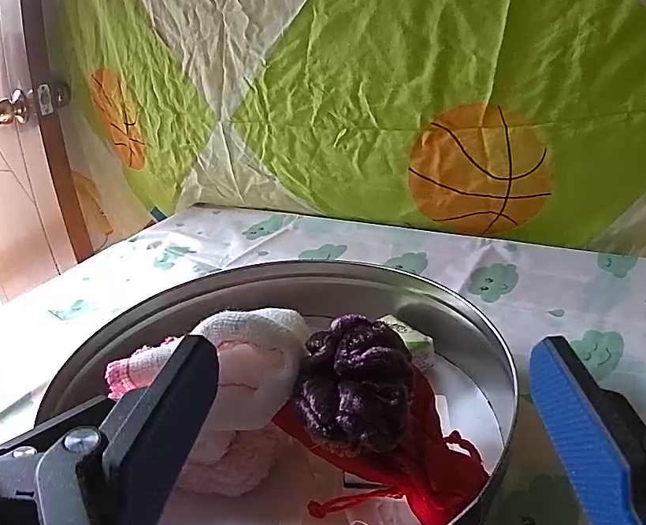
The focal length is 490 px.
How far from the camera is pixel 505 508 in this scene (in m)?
0.217

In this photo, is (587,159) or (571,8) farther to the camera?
(587,159)

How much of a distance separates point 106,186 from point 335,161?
1.801 feet

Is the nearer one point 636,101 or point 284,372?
point 284,372

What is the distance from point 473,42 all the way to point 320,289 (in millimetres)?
248

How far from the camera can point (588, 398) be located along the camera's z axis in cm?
8.5

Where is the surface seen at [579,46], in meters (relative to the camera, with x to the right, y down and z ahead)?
(0.208, -0.174, 0.327)

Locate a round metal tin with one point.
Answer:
[491,363]

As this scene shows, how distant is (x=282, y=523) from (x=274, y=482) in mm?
29

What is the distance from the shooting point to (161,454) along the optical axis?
0.085m

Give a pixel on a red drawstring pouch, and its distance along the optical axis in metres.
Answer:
[437, 472], 0.184 metres

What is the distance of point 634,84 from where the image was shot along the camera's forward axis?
0.318 meters

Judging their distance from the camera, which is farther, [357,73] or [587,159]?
[357,73]

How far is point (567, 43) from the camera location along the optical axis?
331mm

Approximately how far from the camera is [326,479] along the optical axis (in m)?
0.244

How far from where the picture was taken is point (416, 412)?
20.0 cm

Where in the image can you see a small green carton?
(410, 334)

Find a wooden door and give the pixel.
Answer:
[3,109]

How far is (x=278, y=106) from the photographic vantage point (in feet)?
1.714

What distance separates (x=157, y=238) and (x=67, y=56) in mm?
395

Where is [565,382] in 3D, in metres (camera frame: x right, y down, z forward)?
(0.052, 0.028, 0.094)
